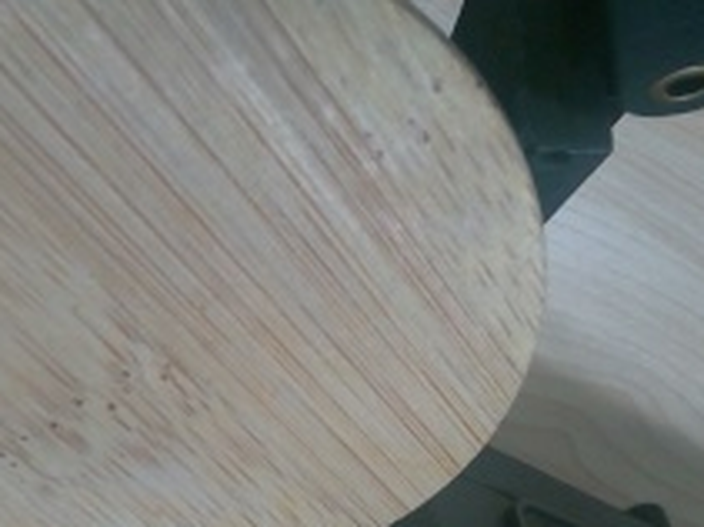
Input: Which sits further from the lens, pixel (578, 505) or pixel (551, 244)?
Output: pixel (578, 505)
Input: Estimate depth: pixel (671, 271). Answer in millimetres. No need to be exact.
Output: approximately 230 mm
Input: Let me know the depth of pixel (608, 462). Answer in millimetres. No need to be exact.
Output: approximately 275 mm
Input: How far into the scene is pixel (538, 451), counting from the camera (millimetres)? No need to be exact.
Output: approximately 268 mm
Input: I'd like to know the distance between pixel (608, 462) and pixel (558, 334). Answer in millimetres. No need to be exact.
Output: approximately 67 mm
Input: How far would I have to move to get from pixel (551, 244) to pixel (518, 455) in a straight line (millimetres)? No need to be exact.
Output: approximately 88 mm
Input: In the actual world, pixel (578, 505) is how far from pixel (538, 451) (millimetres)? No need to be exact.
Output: approximately 22 mm
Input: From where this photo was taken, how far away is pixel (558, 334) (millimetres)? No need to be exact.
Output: approximately 239 mm
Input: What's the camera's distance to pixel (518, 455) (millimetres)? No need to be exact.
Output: approximately 268 mm
